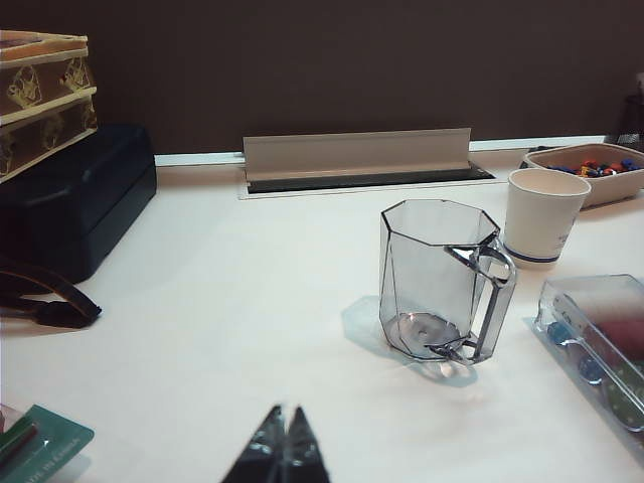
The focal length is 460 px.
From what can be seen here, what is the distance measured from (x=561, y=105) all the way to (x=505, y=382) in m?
0.646

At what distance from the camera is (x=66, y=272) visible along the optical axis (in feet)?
1.356

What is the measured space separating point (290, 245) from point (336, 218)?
0.281 ft

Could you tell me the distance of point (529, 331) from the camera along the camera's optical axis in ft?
1.224

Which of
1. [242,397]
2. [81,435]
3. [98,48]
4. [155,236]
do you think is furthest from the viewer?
[98,48]

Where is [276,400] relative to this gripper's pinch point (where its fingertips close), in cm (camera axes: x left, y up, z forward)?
(2.7, -6.8, 21.1)

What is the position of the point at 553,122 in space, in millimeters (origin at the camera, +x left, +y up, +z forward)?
(-395, 213, 812)

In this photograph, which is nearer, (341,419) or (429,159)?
(341,419)

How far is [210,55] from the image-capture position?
64.6cm

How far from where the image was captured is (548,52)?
0.746m

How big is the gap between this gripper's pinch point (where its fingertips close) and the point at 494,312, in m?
0.217

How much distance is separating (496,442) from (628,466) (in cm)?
7.4

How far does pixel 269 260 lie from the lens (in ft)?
1.540

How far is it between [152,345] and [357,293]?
0.177 m

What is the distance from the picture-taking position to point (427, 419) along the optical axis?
29.4 centimetres

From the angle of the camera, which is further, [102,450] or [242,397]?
[242,397]

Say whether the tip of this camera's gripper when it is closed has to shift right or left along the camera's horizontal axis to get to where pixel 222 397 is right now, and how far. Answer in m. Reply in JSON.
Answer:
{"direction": "left", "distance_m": 0.063}

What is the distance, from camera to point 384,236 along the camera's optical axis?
0.318 meters

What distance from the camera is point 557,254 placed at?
45.3 centimetres

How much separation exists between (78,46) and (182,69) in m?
0.194

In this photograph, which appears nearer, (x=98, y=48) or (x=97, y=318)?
(x=97, y=318)

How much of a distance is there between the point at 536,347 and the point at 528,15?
0.577 metres

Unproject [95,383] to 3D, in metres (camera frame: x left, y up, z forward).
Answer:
(0.163, -0.098, 0.317)

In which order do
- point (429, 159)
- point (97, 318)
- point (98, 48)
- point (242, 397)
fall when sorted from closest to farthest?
1. point (242, 397)
2. point (97, 318)
3. point (98, 48)
4. point (429, 159)

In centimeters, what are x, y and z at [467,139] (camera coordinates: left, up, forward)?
(-22.4, 16.9, 74.9)

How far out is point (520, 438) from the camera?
0.927 feet

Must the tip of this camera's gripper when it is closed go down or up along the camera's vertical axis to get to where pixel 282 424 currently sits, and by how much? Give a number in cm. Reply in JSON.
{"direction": "down", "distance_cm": 7.7}
